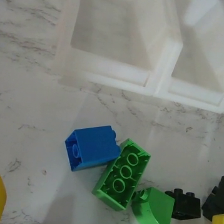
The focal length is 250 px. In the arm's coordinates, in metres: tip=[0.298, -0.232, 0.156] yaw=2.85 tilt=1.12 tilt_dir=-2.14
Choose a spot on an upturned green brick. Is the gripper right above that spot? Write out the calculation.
Upturned green brick: at (122, 174)
Where the gripper would land: (41, 220)
Error right in the picture ≈ 0.070 m
Error up in the picture ≈ 0.046 m
Picture right, in the arm's axes = (cos(yaw), sin(yaw)) = (cos(2.85), sin(2.85)) = (-0.958, 0.287)
Picture up, in the arm's axes = (-sin(yaw), cos(yaw)) = (-0.287, -0.958)
Move = error right × picture right + error up × picture up = 0.070 × (-0.958, 0.287) + 0.046 × (-0.287, -0.958) = (-0.080, -0.024) m
New position = tip + move = (0.298, -0.232) + (-0.080, -0.024) = (0.218, -0.256) m
Distance to move = √((-0.080)² + (-0.024)²) = 0.084 m
Lined up (within 0.02 m)? 0.084 ≥ 0.02, so no
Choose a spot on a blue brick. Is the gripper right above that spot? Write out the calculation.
Blue brick: at (91, 146)
Where the gripper would land: (41, 220)
Error right in the picture ≈ 0.027 m
Error up in the picture ≈ 0.061 m
Picture right, in the arm's axes = (cos(yaw), sin(yaw)) = (cos(2.85), sin(2.85)) = (-0.958, 0.287)
Picture up, in the arm's axes = (-sin(yaw), cos(yaw)) = (-0.287, -0.958)
Move = error right × picture right + error up × picture up = 0.027 × (-0.958, 0.287) + 0.061 × (-0.287, -0.958) = (-0.043, -0.051) m
New position = tip + move = (0.298, -0.232) + (-0.043, -0.051) = (0.255, -0.283) m
Distance to move = √((-0.043)² + (-0.051)²) = 0.067 m
Lined up (within 0.02 m)? 0.067 ≥ 0.02, so no
